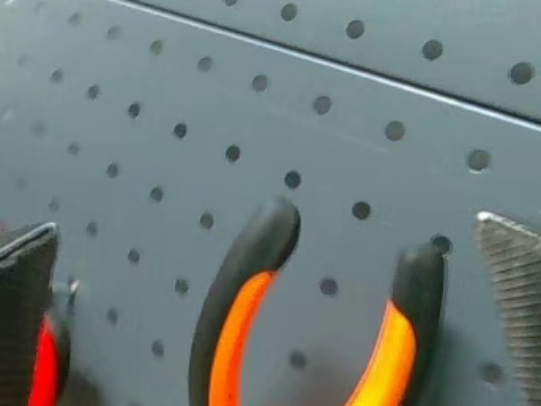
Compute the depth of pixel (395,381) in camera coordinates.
153 mm
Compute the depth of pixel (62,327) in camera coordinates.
235 mm
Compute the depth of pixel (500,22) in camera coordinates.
168 mm
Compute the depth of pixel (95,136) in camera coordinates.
235 mm
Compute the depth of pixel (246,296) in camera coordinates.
147 mm
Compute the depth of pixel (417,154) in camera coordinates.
176 mm
